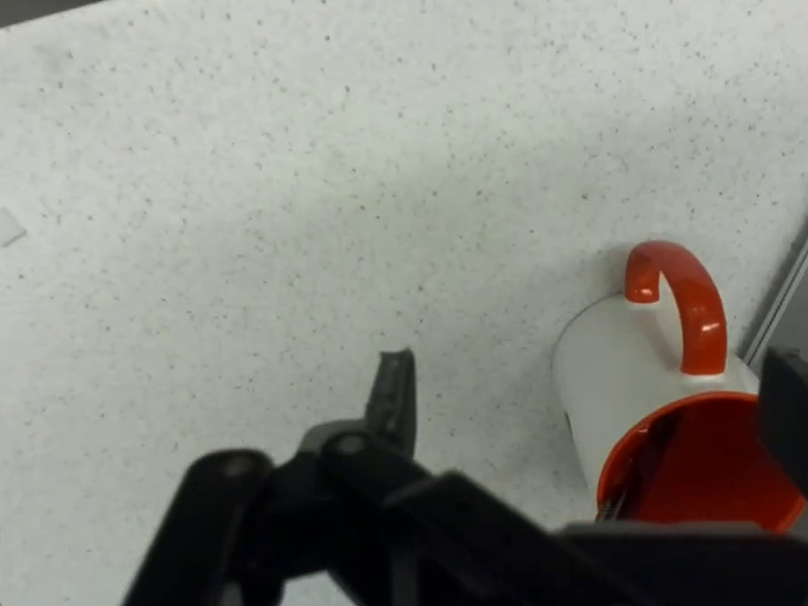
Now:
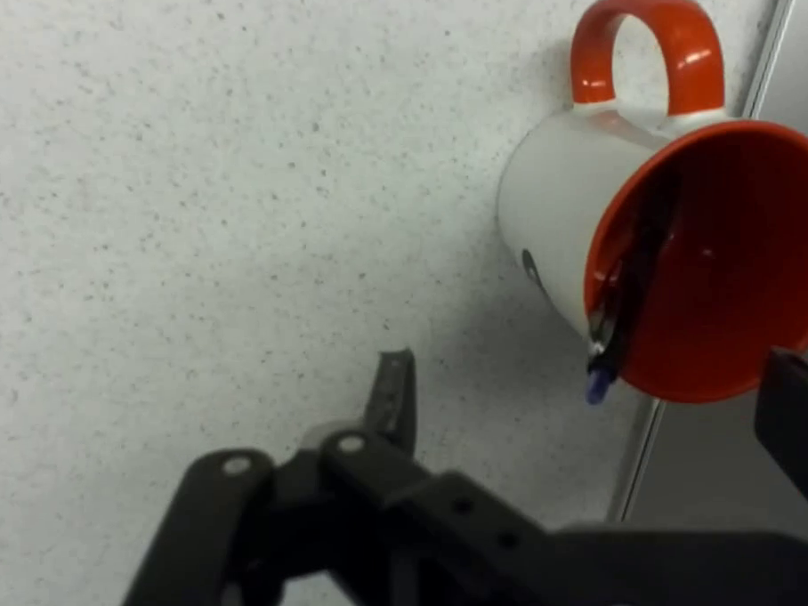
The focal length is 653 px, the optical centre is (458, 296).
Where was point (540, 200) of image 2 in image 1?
[582, 385]
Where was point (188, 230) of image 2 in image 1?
[314, 349]
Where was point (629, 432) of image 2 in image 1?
hidden
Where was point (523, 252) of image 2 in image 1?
[565, 413]
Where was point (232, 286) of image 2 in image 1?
[340, 391]
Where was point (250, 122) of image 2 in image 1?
[372, 280]
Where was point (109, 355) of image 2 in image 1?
[244, 427]
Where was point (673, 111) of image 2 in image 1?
[684, 369]
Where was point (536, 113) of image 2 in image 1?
[595, 293]
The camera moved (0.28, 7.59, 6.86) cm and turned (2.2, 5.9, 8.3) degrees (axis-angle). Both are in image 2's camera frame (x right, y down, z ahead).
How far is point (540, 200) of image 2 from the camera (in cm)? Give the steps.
Match in image 1: (582, 385)
Lens distortion: small
With the camera's turn undone = (582, 385) rotated by (-2.2, -5.9, -8.3) degrees = (527, 395)
Shift in y = 395 - 200 = 195 px
Pixels from centre = 395 - 296 = 99 px
Depth = (focal length · move down - pixels from centre · move ahead) / shift = (653 · 7.59 - 99 · 6.86) / 195 = (4956.27 - 679.14) / 195 = 4277.13 / 195 = 21.9 cm
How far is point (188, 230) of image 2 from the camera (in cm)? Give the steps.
Match in image 1: (314, 349)
Lens distortion: small
With the camera's turn undone = (314, 349) rotated by (-2.2, -5.9, -8.3) degrees = (252, 402)
Shift in y = 402 - 230 = 172 px
Pixels from centre = 402 - 296 = 106 px
Depth = (focal length · move down - pixels from centre · move ahead) / shift = (653 · 7.59 - 106 · 6.86) / 172 = (4956.27 - 727.16) / 172 = 4229.11 / 172 = 24.6 cm
